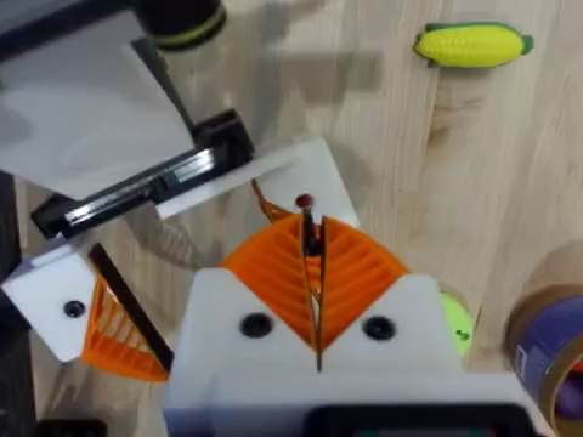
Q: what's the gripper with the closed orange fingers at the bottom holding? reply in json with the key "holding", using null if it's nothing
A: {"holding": null}
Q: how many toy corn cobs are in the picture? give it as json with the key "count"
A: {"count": 1}
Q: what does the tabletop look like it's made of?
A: light wood
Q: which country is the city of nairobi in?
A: kenya
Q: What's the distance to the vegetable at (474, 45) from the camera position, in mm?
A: 349
